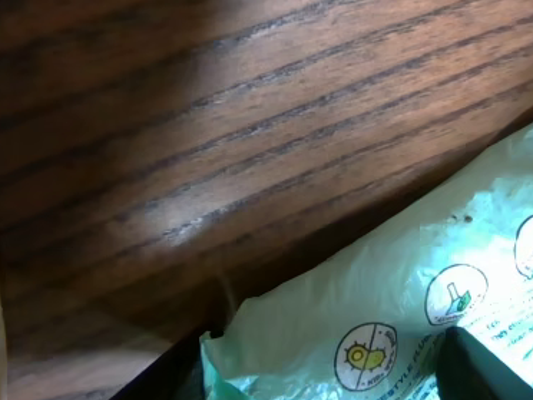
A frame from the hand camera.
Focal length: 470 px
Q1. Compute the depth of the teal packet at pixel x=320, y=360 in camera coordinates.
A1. 7.9 centimeters

